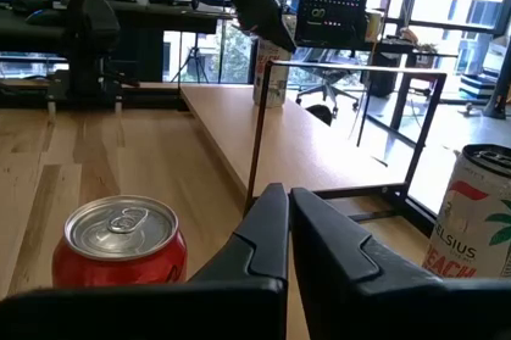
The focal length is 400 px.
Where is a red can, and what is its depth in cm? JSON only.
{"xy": [121, 247], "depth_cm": 18.0}
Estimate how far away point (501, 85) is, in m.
4.157
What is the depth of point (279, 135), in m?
0.558
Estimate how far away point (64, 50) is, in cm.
66.1
